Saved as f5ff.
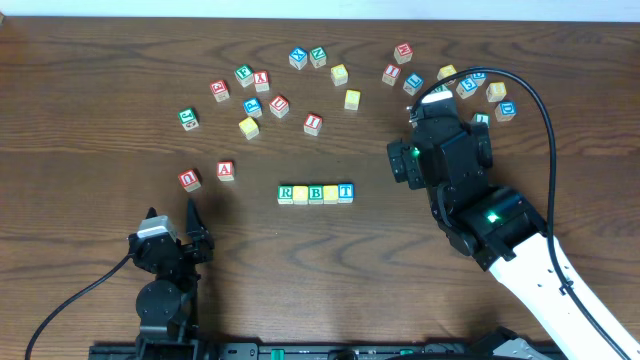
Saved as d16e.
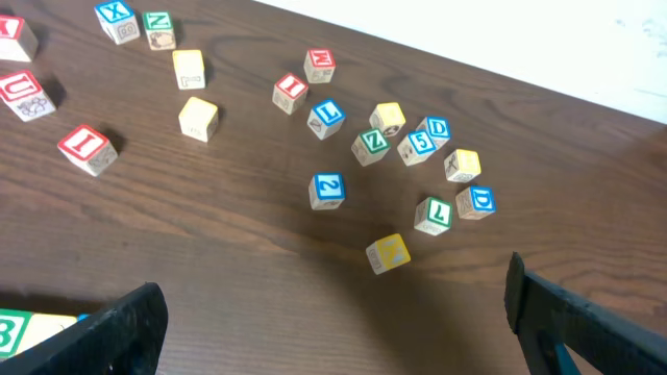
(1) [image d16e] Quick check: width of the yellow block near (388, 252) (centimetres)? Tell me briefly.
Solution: Something like 4.2 centimeters.
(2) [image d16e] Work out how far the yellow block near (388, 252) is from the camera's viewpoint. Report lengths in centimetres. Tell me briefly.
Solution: About 34.1 centimeters from the camera.
